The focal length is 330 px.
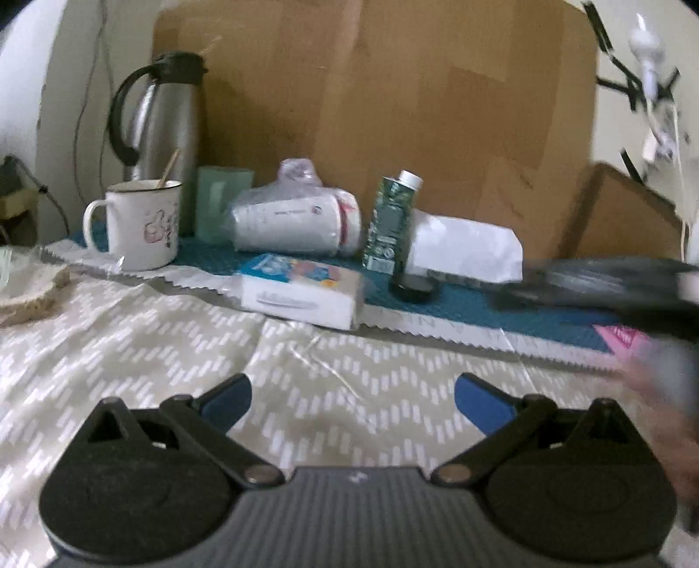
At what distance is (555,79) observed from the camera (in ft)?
1.14

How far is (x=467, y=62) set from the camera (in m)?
0.36

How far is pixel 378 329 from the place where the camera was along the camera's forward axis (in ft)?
0.86

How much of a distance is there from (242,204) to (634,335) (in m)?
0.48

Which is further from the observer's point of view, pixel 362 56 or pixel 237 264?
pixel 362 56

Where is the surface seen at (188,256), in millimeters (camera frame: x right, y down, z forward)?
(-187, -48, 324)

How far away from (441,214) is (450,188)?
0.138 ft

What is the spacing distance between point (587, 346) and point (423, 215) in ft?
0.87

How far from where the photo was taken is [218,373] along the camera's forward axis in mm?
177

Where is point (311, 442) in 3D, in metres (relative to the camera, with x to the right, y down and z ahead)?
(-0.023, 0.072, 0.151)

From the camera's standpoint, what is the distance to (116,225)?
24.4 centimetres

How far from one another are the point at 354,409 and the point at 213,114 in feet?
1.54

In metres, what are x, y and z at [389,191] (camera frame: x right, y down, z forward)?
(0.038, -0.126, 0.365)

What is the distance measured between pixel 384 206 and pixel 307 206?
91 mm

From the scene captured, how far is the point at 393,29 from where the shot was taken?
34.4 cm

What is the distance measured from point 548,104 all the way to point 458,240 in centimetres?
28.7

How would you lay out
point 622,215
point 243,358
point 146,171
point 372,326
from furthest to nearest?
point 622,215 > point 146,171 > point 372,326 > point 243,358

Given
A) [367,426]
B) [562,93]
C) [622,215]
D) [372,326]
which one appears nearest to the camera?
[367,426]

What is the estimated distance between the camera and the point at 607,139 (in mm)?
384

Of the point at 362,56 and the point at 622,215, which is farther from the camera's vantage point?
the point at 622,215

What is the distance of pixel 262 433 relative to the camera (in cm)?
14.9

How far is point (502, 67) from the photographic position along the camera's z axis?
35.3 centimetres

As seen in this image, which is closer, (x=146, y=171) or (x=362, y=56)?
(x=146, y=171)
